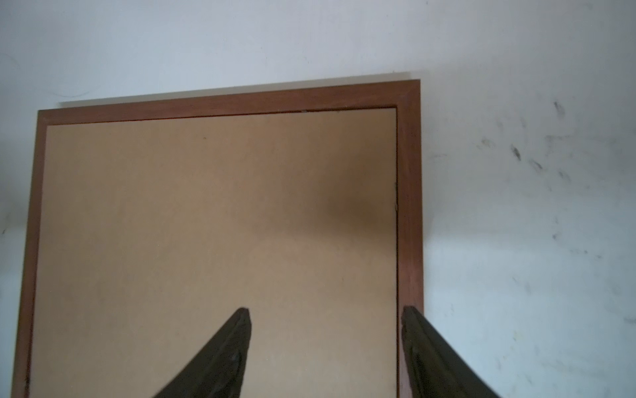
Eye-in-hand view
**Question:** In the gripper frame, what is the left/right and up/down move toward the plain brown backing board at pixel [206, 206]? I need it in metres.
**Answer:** Left: 0.092 meters, up: 0.000 meters

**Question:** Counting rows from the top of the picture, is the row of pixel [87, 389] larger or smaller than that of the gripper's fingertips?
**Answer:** Larger

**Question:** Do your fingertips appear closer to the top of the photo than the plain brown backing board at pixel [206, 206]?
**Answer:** No

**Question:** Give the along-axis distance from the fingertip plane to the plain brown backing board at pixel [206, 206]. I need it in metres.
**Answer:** Approx. 0.093 meters

